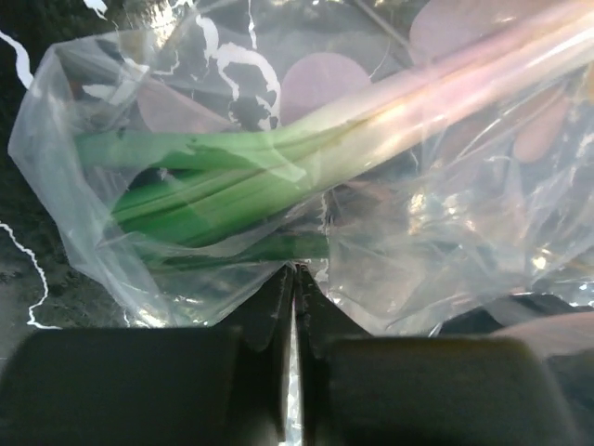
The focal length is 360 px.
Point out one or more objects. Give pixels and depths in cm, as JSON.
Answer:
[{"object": "bag", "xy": [122, 111], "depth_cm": 9.3}]

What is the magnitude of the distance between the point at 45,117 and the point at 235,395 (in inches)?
3.38

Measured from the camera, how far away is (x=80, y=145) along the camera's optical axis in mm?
92

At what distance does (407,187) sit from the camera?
13.3cm

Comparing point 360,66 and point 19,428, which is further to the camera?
point 360,66

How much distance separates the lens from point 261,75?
106 millimetres

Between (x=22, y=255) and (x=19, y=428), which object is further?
(x=22, y=255)

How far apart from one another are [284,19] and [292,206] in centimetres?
5.3

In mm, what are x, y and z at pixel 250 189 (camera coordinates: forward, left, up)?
(103, 14, 11)

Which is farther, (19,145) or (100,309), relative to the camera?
(100,309)

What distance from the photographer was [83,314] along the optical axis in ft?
0.396

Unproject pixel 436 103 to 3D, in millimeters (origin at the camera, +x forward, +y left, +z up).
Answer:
(112, -43, 38)

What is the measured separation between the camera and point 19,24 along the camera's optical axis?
0.255ft

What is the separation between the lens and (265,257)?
0.127 metres

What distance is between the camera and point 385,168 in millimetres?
126

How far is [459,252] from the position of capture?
0.155 m

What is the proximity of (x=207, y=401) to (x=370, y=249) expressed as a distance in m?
0.116
